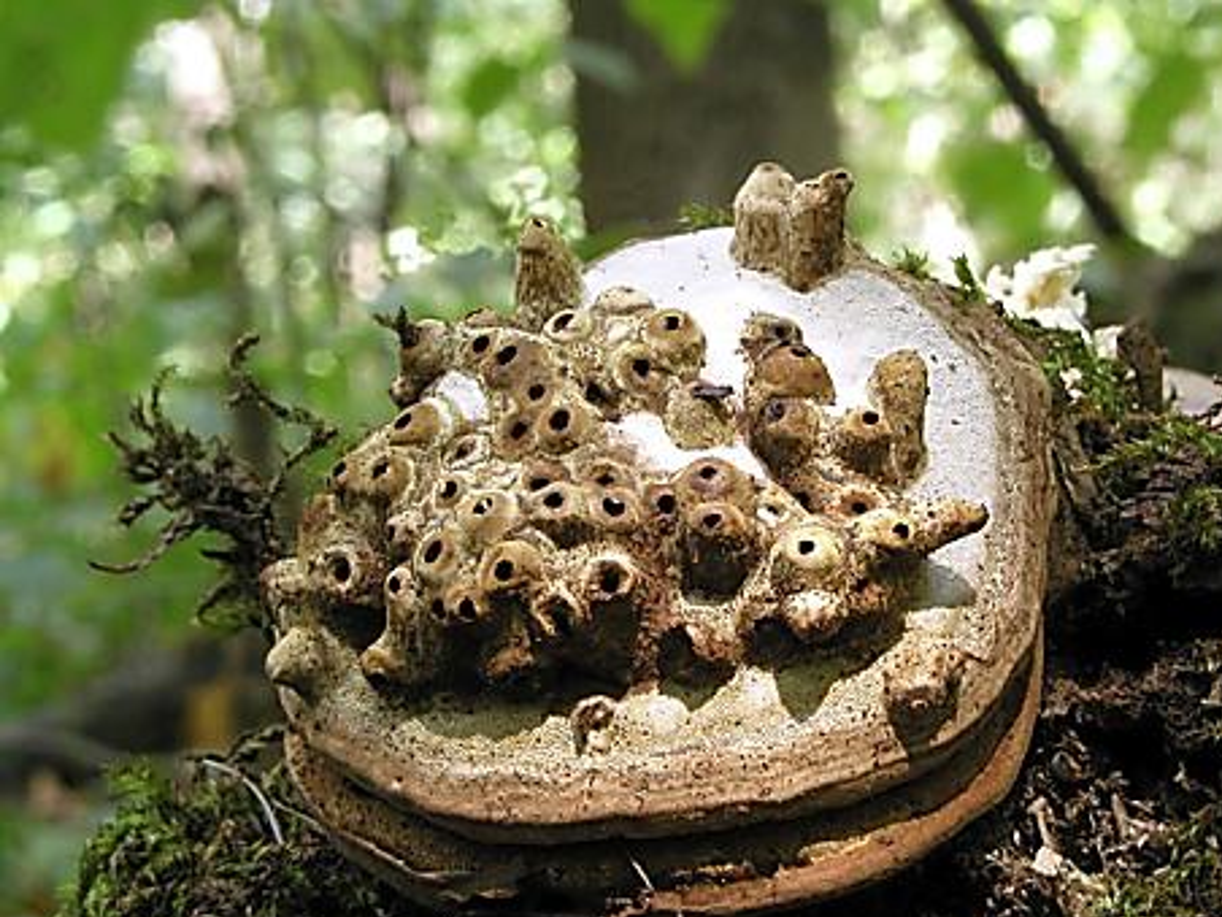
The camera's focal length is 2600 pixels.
Roughly how long would you say the cluster of fungal tubes is? (Unit: cm)
Answer:
11.7
The cluster of fungal tubes is how far from the camera? (Unit: cm)
Answer:
44.4
Grasp planning: width of the mossy branch at (212, 488)? (Unit: cm)
Answer:
4.7
Figure out whether the mossy branch at (212, 488) or the brown fungus crust is nearer the camera.
Answer:
brown fungus crust
